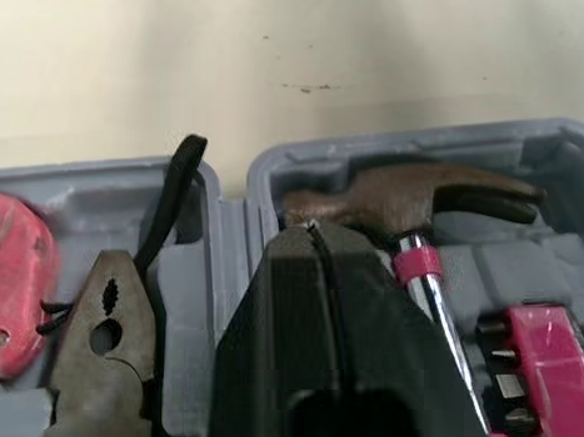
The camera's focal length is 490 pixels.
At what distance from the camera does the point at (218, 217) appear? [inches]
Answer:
about 5.8 in
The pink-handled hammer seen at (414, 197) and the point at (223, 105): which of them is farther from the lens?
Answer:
the point at (223, 105)
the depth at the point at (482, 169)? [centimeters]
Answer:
about 16.3 cm
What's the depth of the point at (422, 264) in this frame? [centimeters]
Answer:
about 13.6 cm
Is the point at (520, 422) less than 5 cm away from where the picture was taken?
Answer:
no
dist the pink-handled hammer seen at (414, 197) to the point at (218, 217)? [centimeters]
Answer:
about 5.8 cm
